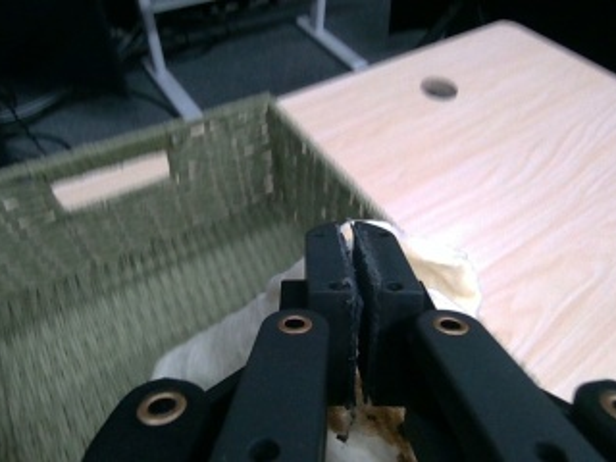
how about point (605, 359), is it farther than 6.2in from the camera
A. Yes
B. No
A. Yes
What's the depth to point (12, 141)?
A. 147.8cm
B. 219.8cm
A. 147.8cm
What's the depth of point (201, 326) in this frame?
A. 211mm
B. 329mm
B. 329mm
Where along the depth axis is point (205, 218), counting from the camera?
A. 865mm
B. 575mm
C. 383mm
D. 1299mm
C. 383mm
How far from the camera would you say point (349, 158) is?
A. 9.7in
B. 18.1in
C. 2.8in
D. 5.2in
B. 18.1in
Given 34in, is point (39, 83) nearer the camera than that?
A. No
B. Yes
A. No
